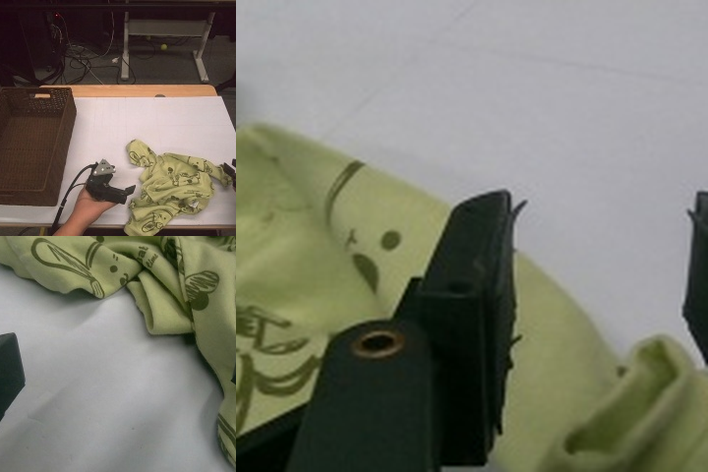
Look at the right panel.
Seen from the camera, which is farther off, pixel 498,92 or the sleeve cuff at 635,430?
pixel 498,92
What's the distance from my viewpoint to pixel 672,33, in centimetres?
approx. 33.0 cm
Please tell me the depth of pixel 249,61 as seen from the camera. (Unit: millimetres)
approx. 359 mm
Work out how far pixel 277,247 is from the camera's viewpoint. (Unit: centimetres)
approx. 21.3 cm
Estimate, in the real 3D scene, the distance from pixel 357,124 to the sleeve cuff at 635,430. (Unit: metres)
approx. 0.207 m
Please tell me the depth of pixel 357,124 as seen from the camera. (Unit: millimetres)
approx. 299 mm
